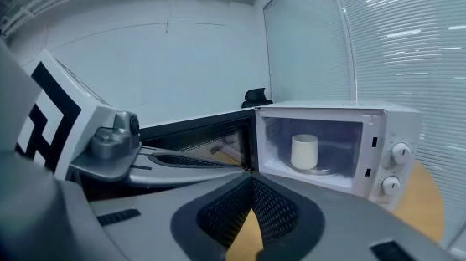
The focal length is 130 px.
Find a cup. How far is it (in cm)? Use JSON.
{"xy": [304, 151], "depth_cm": 36.3}
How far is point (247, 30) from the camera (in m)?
1.895
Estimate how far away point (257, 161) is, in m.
0.432
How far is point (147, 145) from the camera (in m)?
0.198
